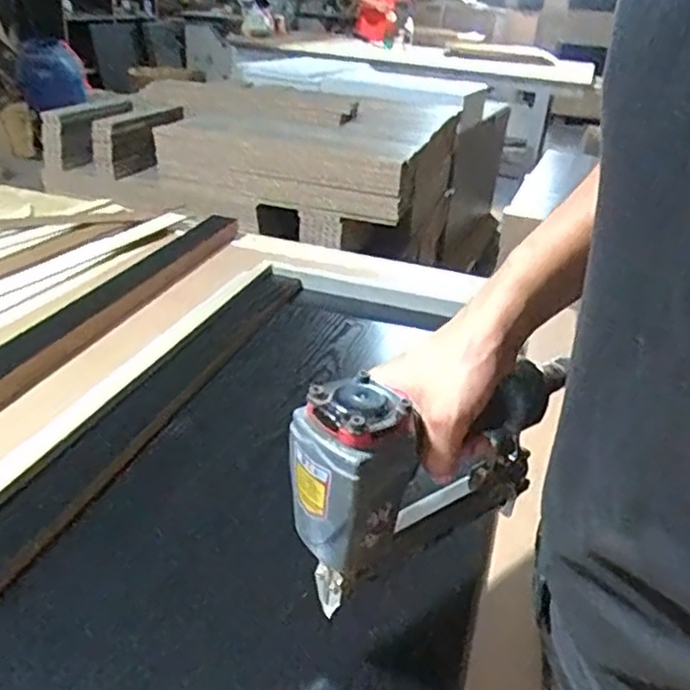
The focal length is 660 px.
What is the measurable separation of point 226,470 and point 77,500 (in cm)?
14.4

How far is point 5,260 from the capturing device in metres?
1.055

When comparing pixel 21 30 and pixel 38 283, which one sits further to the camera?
pixel 21 30

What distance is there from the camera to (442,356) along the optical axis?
0.412m

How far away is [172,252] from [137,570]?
0.630 metres

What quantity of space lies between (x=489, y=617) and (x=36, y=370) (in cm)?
57.7

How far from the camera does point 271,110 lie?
69.64 inches

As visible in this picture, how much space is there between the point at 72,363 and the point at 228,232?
1.456 ft

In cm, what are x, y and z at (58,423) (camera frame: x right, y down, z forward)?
(-28.9, 7.9, 66.0)

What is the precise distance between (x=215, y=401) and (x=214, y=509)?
15.3cm

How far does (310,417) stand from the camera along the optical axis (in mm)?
371

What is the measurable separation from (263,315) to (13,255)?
1.529 ft

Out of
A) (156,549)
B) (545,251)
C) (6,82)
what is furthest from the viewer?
(6,82)

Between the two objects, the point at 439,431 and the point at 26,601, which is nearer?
the point at 439,431

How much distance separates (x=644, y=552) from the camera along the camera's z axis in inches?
11.58

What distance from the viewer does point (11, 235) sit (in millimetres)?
1126

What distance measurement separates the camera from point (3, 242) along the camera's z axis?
3.619ft

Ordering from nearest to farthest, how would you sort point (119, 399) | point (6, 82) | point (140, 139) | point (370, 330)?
point (119, 399) → point (370, 330) → point (140, 139) → point (6, 82)

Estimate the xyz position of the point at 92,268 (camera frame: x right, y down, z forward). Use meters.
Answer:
(-0.400, -0.122, 1.042)

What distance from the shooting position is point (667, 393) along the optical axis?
263 mm

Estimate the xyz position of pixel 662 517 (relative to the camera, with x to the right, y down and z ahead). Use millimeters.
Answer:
(135, 73, 279)

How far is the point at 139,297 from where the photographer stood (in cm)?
95.9

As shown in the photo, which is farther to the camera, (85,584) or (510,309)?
(85,584)
